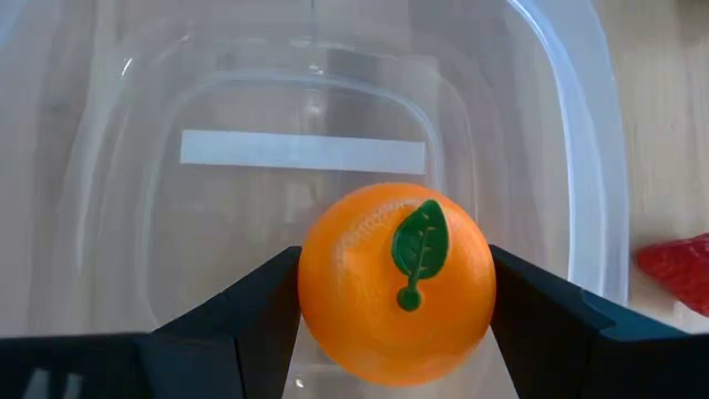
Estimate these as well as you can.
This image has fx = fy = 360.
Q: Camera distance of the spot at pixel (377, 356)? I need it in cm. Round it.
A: Seen from the camera, the spot at pixel (377, 356) lies at a depth of 8 cm.
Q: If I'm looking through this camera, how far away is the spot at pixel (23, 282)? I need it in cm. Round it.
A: The spot at pixel (23, 282) sits 12 cm from the camera.
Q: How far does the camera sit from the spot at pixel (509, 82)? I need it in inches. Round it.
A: The z-distance from the camera to the spot at pixel (509, 82) is 6 in.
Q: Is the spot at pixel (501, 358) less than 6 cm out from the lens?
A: No
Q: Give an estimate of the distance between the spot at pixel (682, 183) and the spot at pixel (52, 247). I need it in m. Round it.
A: The direct distance between the spot at pixel (682, 183) and the spot at pixel (52, 247) works out to 0.24 m.
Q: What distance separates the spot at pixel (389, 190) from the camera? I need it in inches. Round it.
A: In camera coordinates, the spot at pixel (389, 190) has a depth of 4 in.
